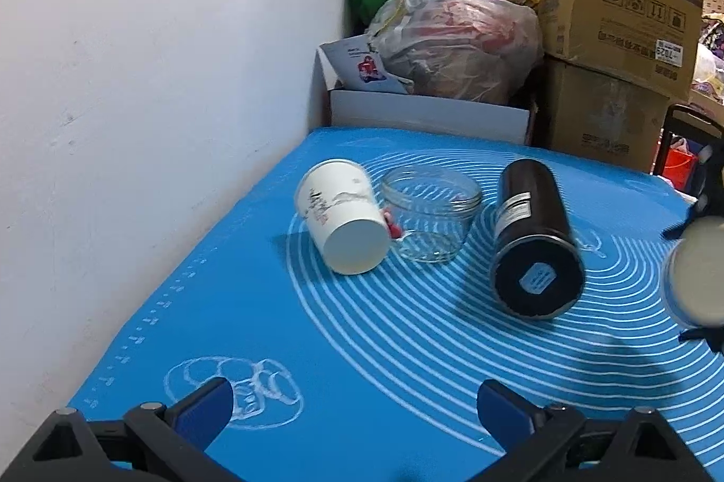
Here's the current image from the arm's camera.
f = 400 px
1. To pick up the white paper cup at 336,202, how wide is it across (mm)? Format: JSON
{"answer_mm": 56}
2. Please estimate how far the plastic bag at 457,45 lies from the white paper cup at 336,202. (Unit: mm) Format: JSON
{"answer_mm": 568}
3. Say which is nearer to the lens: the white paper cup at 336,202 or the plastic bag at 457,45. Format: JSON
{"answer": "white paper cup"}
